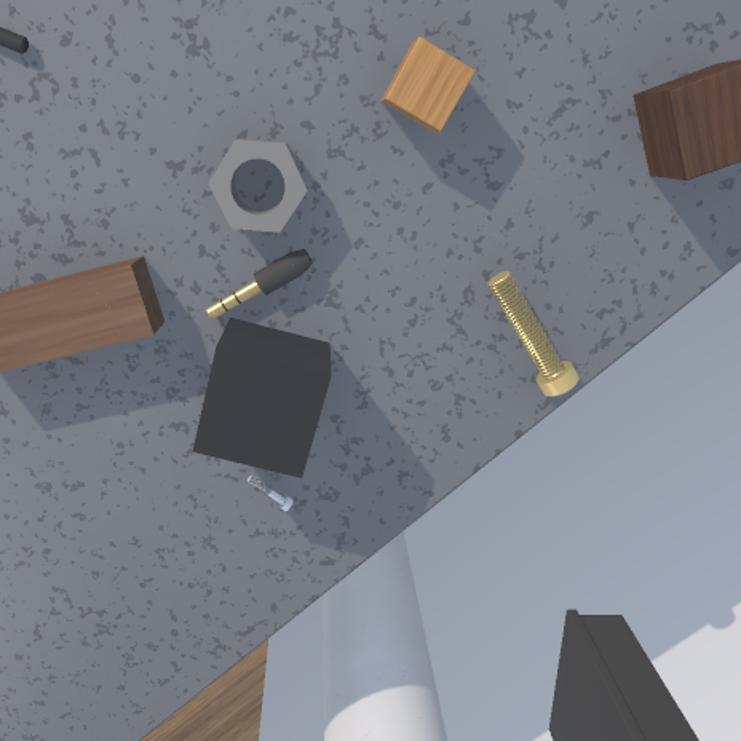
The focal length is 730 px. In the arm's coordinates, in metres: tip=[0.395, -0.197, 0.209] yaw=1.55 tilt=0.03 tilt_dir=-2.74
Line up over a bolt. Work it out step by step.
Bolt: pixel (272, 494)
Where the gripper would land: (291, 282)
Gap right in the image ~ -0.012 m
Gap up in the image ~ -0.114 m
Image right, in the arm's axes = (cos(yaw), sin(yaw)) = (cos(1.55), sin(1.55)) = (0.021, 1.000)
Image up, in the arm's axes = (-sin(yaw), cos(yaw)) = (-1.000, 0.021)
Move = gap right * image right + gap up * image up = -0.012 * (0.021, 1.000) + (-0.114) * (-1.000, 0.021) = (0.114, -0.014) m
New position = tip + move = (0.395, -0.197) + (0.114, -0.014) = (0.509, -0.211) m
Length of the move = sqrt(0.114**2 + (-0.014)**2) = 0.115 m
Lined up before the move (within 0.02 m)? 0.115 >= 0.02, so no
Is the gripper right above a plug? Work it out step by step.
Plug: pixel (265, 281)
Where the gripper would land: (291, 282)
Gap right in the image ~ -0.012 m
Gap up in the image ~ 0.003 m
Image right, in the arm's axes = (cos(yaw), sin(yaw)) = (cos(1.55), sin(1.55)) = (0.021, 1.000)
Image up, in the arm's axes = (-sin(yaw), cos(yaw)) = (-1.000, 0.021)
Move = gap right * image right + gap up * image up = -0.012 * (0.021, 1.000) + 0.003 * (-1.000, 0.021) = (-0.003, -0.012) m
New position = tip + move = (0.395, -0.197) + (-0.003, -0.012) = (0.392, -0.209) m
Length of the move = sqrt((-0.003)**2 + (-0.012)**2) = 0.012 m
Lined up (within 0.02 m)? 0.012 < 0.02, so yes
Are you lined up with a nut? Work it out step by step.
Nut: pixel (229, 186)
Where the gripper would land: (291, 282)
Gap right in the image ~ -0.027 m
Gap up in the image ~ 0.047 m
Image right, in the arm's axes = (cos(yaw), sin(yaw)) = (cos(1.55), sin(1.55)) = (0.021, 1.000)
Image up, in the arm's axes = (-sin(yaw), cos(yaw)) = (-1.000, 0.021)
Move = gap right * image right + gap up * image up = -0.027 * (0.021, 1.000) + 0.047 * (-1.000, 0.021) = (-0.048, -0.026) m
New position = tip + move = (0.395, -0.197) + (-0.048, -0.026) = (0.347, -0.223) m
Length of the move = sqrt((-0.048)**2 + (-0.026)**2) = 0.055 m
Lined up (within 0.02 m)? 0.055 >= 0.02, so no
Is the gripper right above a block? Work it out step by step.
Block: pixel (428, 85)
Where the gripper would land: (291, 282)
Gap right in the image ~ 0.058 m
Gap up in the image ~ 0.088 m
Image right, in the arm's axes = (cos(yaw), sin(yaw)) = (cos(1.55), sin(1.55)) = (0.021, 1.000)
Image up, in the arm's axes = (-sin(yaw), cos(yaw)) = (-1.000, 0.021)
Move = gap right * image right + gap up * image up = 0.058 * (0.021, 1.000) + 0.088 * (-1.000, 0.021) = (-0.087, 0.060) m
New position = tip + move = (0.395, -0.197) + (-0.087, 0.060) = (0.308, -0.137) m
Length of the move = sqrt((-0.087)**2 + 0.060**2) = 0.106 m
Lined up (within 0.02 m)? 0.106 >= 0.02, so no
